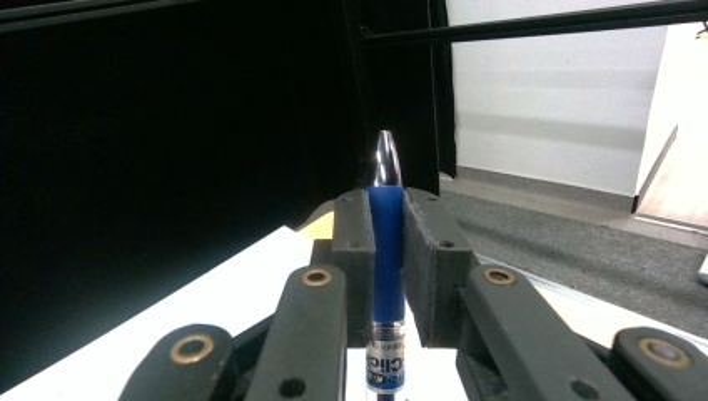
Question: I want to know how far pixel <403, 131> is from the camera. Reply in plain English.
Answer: About 127 centimetres.

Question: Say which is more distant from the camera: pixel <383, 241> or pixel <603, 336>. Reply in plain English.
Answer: I'd go with pixel <603, 336>.

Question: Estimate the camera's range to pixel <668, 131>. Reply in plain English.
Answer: Depth: 159 centimetres.

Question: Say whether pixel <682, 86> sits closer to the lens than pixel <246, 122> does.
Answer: nope

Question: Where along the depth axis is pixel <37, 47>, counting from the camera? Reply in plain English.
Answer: 67 centimetres from the camera.

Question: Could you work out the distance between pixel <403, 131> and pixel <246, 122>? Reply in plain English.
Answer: I get 54 centimetres.

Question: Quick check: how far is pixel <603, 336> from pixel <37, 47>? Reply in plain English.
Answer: Just about 97 centimetres.

